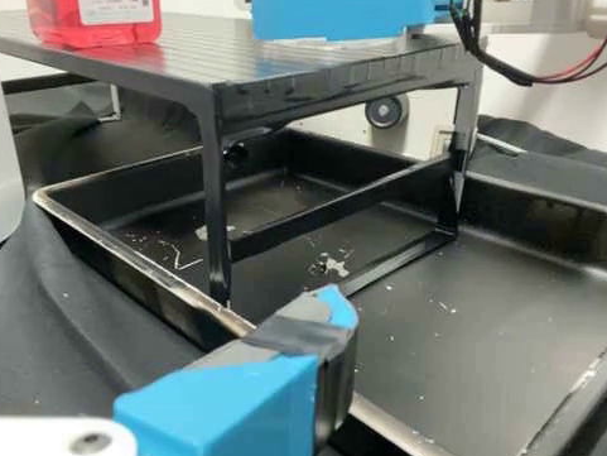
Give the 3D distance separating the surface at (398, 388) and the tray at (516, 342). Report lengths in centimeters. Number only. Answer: 8.5
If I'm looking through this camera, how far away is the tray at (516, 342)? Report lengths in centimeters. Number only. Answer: 33.7
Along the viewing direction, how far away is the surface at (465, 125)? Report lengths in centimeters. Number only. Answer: 43.1
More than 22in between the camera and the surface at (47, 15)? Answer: nope
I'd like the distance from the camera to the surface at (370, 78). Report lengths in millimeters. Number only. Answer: 320
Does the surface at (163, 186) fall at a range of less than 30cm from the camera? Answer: nope
